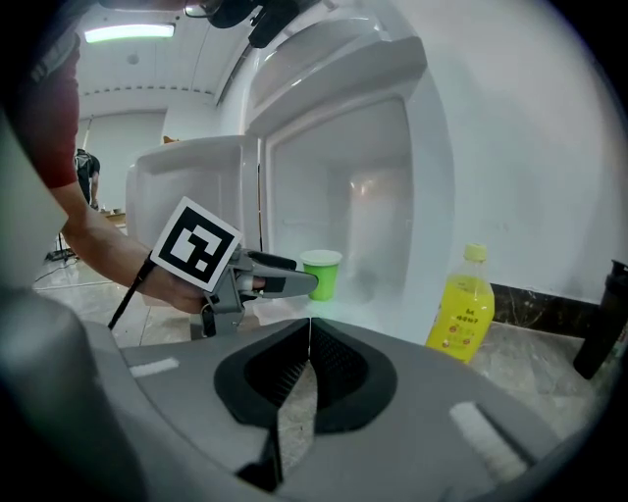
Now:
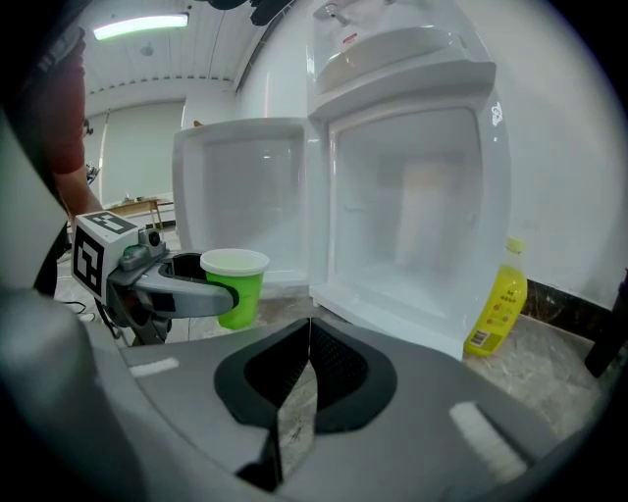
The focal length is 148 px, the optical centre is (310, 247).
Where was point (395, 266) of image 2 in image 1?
[348, 281]
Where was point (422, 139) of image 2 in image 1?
[363, 146]
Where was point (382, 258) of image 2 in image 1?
hidden
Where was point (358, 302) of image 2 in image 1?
hidden
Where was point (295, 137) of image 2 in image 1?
[235, 155]
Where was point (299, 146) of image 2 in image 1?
[238, 164]
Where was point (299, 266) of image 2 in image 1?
hidden
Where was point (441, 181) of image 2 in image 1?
[388, 189]
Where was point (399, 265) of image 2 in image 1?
[352, 279]
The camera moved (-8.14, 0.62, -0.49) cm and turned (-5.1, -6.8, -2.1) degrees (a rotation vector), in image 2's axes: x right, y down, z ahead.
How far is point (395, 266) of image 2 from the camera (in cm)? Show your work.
In image 1: (348, 281)
Lens distortion: too large to triangulate
Depth ~ 32.1 cm
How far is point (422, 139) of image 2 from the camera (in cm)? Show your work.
In image 1: (363, 146)
Lens distortion: too large to triangulate
Depth ~ 19.9 cm
